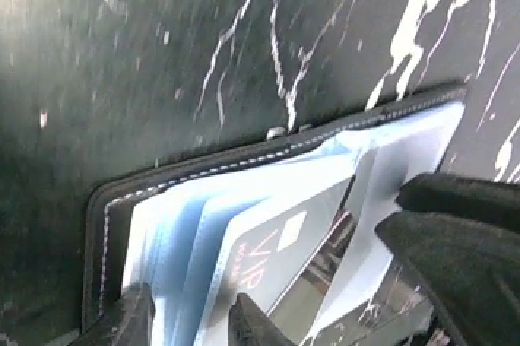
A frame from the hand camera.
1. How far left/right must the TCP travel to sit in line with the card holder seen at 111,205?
Left 0.016 m
